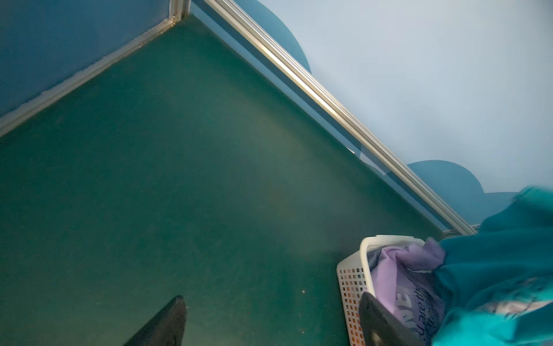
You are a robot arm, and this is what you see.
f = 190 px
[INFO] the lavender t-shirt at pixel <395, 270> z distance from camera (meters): 0.349
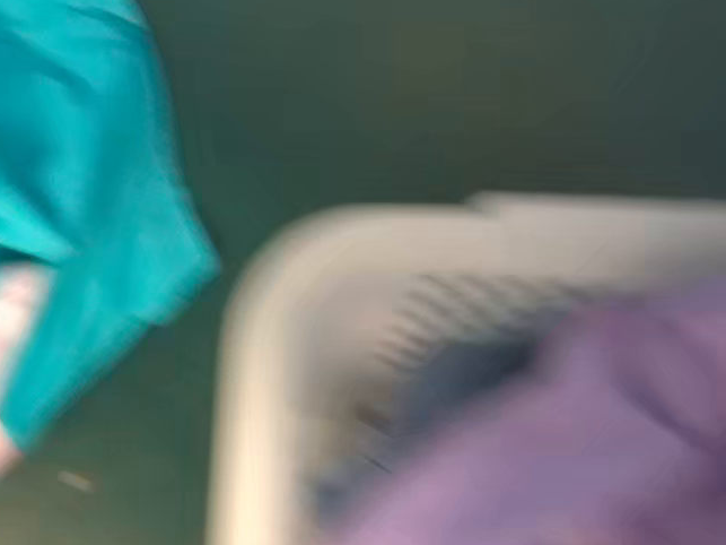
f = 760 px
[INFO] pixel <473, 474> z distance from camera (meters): 0.211
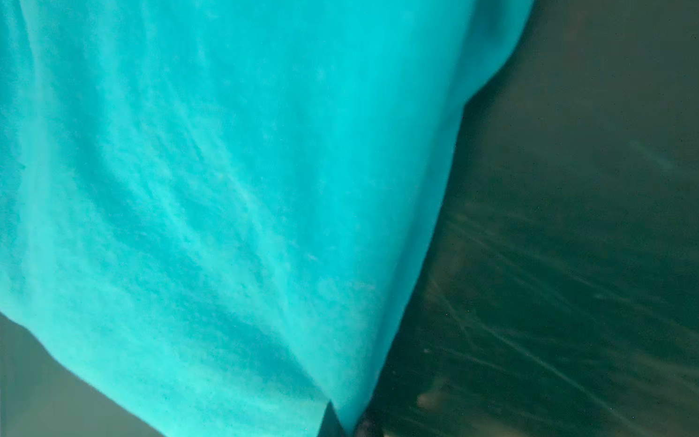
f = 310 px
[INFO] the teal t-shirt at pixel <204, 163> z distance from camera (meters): 0.080
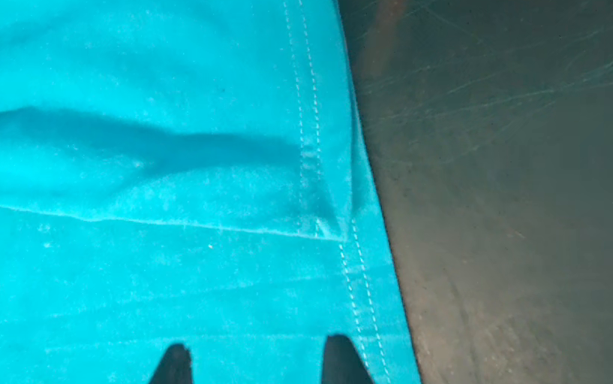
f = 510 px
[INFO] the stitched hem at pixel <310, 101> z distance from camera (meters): 0.185
